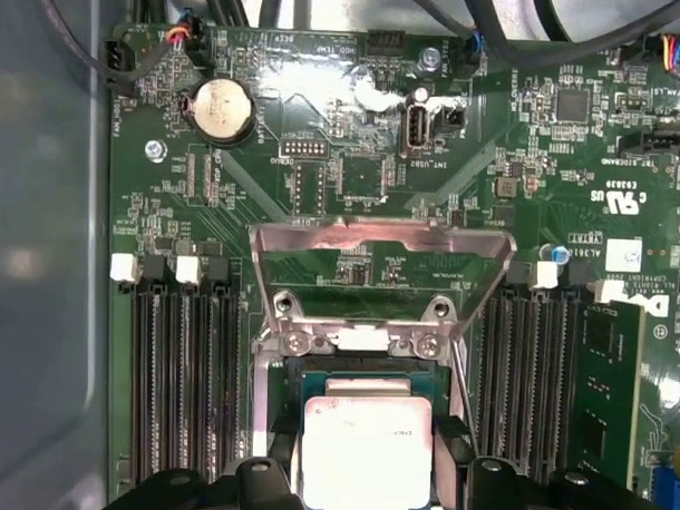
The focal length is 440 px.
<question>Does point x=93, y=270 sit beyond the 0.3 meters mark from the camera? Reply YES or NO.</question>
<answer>NO.</answer>
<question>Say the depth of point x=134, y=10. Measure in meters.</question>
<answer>0.165 meters.</answer>
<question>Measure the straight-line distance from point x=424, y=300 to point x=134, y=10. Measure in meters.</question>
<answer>0.152 meters.</answer>
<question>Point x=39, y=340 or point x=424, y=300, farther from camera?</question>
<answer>Point x=424, y=300.</answer>
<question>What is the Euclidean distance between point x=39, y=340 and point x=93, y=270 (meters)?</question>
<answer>0.032 meters.</answer>
